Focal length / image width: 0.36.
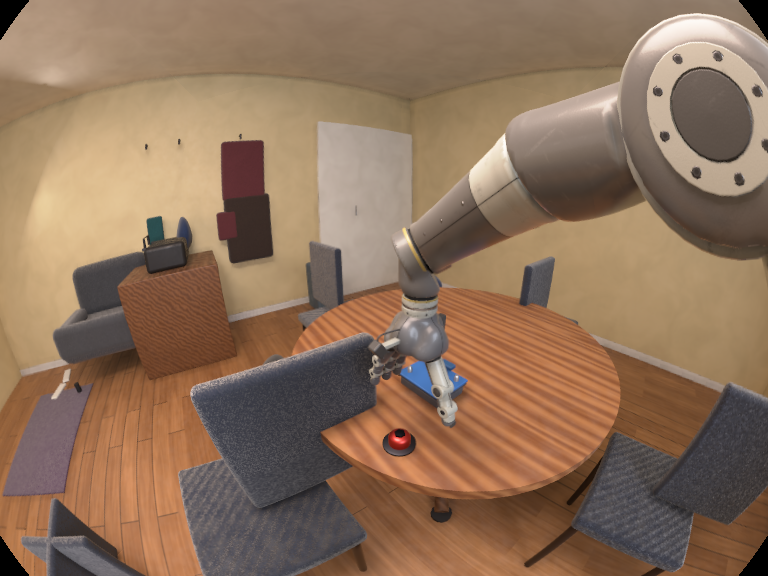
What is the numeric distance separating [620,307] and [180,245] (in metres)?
4.007

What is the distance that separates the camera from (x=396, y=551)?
77.7 centimetres

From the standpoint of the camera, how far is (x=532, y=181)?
14.4 centimetres

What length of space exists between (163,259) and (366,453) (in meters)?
2.174

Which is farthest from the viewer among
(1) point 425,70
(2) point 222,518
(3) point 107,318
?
(1) point 425,70

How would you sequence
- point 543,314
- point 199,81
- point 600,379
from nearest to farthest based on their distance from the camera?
point 600,379
point 543,314
point 199,81

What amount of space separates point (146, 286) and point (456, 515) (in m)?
2.488

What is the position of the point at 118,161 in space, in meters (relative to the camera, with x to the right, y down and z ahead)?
(-2.635, -1.256, 1.605)

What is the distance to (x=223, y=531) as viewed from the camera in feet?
1.478

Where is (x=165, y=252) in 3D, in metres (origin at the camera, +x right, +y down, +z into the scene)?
(-1.753, -0.285, 1.712)

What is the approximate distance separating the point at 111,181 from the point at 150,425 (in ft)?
7.591

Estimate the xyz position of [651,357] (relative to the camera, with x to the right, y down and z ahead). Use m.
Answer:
(2.636, 0.685, 1.734)

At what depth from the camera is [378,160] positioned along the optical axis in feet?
11.293

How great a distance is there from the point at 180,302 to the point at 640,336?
4150 mm

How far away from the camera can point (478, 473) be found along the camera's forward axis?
0.481 metres

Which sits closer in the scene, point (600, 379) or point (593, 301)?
point (600, 379)

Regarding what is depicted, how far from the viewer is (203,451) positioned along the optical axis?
1.183 meters

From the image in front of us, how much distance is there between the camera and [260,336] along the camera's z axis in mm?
2565

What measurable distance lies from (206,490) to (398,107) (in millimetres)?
4454

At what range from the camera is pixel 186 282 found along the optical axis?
1779 millimetres

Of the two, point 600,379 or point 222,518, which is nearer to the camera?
point 222,518

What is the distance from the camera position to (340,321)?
1.218m

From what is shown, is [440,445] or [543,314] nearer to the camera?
[440,445]
